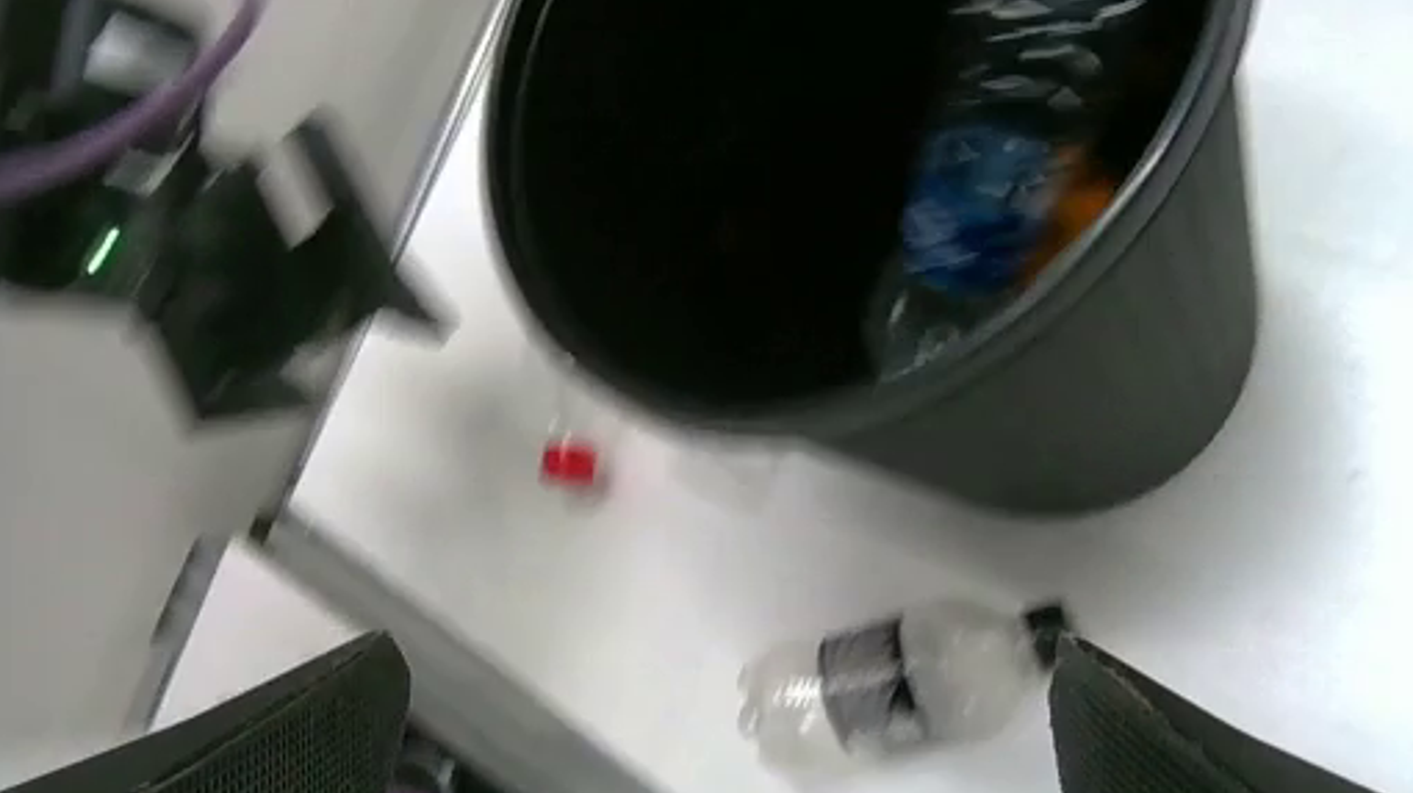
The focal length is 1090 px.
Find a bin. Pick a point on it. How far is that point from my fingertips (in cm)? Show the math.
Where the fingertips would meet: pixel (724, 656), depth ≈ 14.9 cm
Bin: pixel (1106, 408), depth ≈ 36.0 cm
Forward = object depth - fingertip depth = 36.0 - 14.9 = 21.1 cm
Right of the fingertips ≈ 11.8 cm
Down from the fingertips ≈ -5.9 cm
Distance = √(forward² + right² + down²) = √(21.1² + 11.8² + (-5.9)²) = 24.9 cm
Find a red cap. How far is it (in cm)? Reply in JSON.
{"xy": [569, 464], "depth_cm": 63.3}
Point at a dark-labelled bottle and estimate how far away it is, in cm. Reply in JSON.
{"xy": [899, 683], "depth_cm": 48.1}
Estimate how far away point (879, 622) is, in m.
0.50
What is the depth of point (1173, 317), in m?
0.34
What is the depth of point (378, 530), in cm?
75.7
